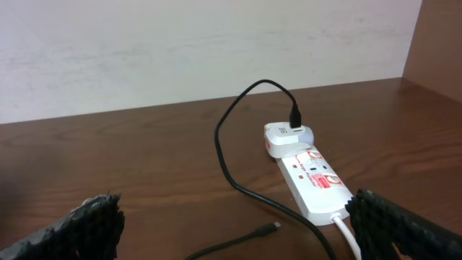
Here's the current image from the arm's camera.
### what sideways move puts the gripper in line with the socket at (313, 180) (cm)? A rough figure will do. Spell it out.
Right: eleven centimetres

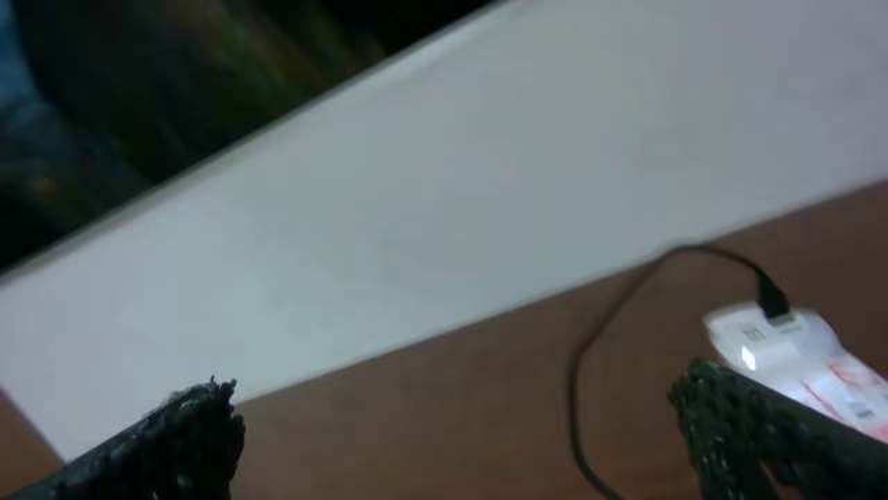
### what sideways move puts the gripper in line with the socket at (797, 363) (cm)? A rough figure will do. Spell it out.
Right: twenty-four centimetres

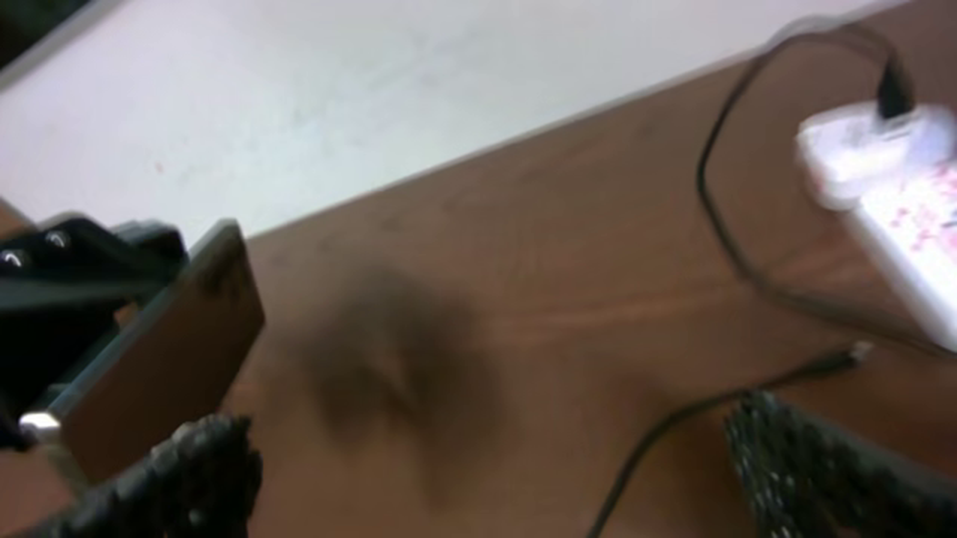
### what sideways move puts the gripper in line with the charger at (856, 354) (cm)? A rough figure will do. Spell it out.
Right: twenty-one centimetres

